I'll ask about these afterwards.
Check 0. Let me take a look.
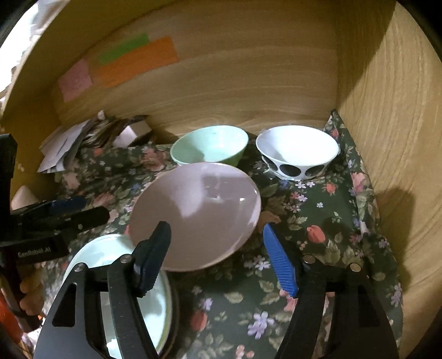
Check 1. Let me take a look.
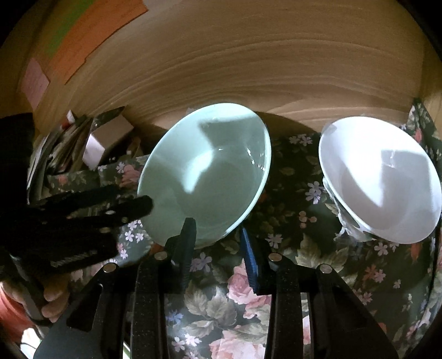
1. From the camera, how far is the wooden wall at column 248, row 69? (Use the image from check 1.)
148 millimeters
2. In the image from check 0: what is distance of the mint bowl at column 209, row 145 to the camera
367 millimeters
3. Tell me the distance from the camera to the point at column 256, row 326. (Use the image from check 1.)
99 millimeters
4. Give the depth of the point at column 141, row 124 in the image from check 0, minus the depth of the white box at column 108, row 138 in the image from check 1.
157 millimeters
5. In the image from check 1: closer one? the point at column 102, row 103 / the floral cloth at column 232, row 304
the floral cloth at column 232, row 304
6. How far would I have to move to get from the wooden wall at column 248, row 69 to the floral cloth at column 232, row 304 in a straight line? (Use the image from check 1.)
224 millimeters
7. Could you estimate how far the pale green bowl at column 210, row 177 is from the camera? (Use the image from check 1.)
192 millimeters
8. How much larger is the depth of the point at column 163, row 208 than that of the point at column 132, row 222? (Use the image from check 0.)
46 millimeters
